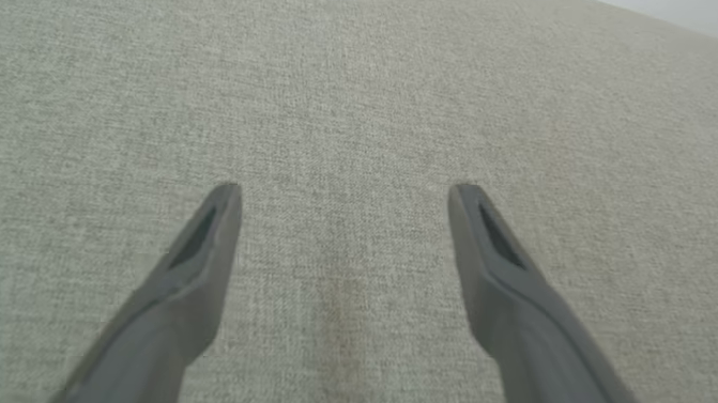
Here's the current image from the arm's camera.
Which has the lower depth value, the spot at pixel (615, 279) or the spot at pixel (690, 8)? Return JSON. Answer: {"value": "spot at pixel (615, 279)"}
Which has the lower depth value, the spot at pixel (88, 122) or the spot at pixel (674, 300)? Return JSON. Answer: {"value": "spot at pixel (88, 122)"}
Now find how far the spot at pixel (690, 8) is from the spot at pixel (674, 300). I need it in inches. Return JSON. Answer: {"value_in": 22.6}
Find the distance between the spot at pixel (82, 60) and the camera. I need it in inches. Return JSON. Answer: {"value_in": 6.6}
Any idea how far the spot at pixel (366, 119) is from the spot at pixel (82, 60) (inches)? Return JSON. Answer: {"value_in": 3.9}
Distance of the spot at pixel (88, 122) relative to the spot at pixel (615, 279) (inches)? Return JSON. Answer: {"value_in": 7.2}
What's the camera's distance to the spot at pixel (366, 119) (inches)? Return JSON. Answer: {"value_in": 7.6}
